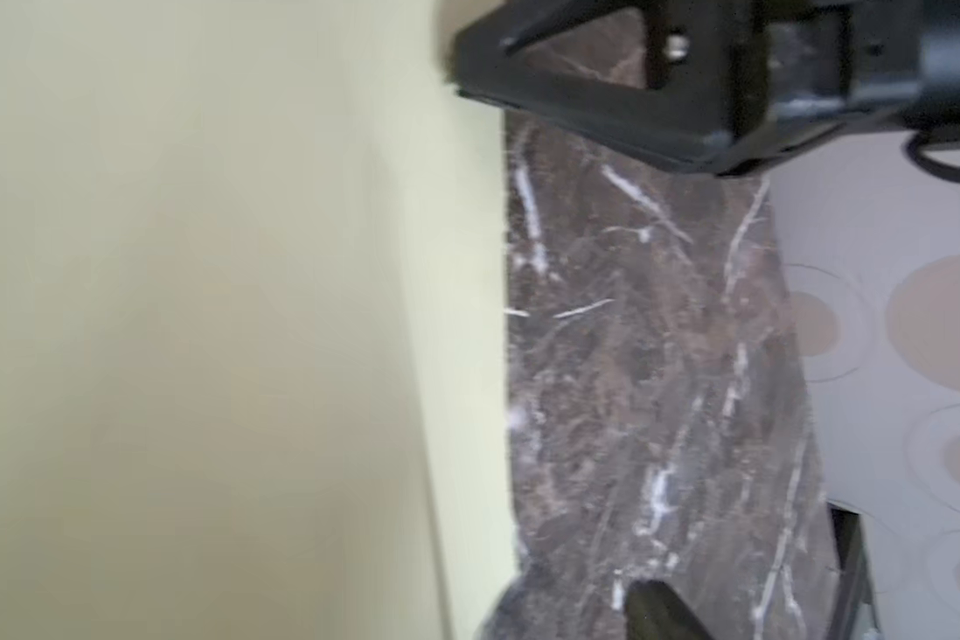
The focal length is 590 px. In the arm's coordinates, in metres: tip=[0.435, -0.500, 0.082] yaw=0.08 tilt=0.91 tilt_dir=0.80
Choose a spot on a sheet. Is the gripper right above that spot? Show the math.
Sheet: pixel (24, 298)
Spot straight below the gripper: (266, 519)
Error right in the picture ≈ -0.049 m
Error up in the picture ≈ 0.048 m
Picture right, in the arm's axes = (cos(yaw), sin(yaw)) = (cos(0.08), sin(0.08)) = (0.997, 0.080)
Picture up, in the arm's axes = (-sin(yaw), cos(yaw)) = (-0.080, 0.997)
Move = error right · picture right + error up · picture up = -0.049 · (0.997, 0.080) + 0.048 · (-0.080, 0.997) = (-0.053, 0.044) m
New position = tip + move = (0.435, -0.500) + (-0.053, 0.044) = (0.382, -0.456) m
Length of the move = √((-0.053)² + 0.044²) = 0.069 m
Lined up (within 0.02 m)? 0.069 ≥ 0.02, so no
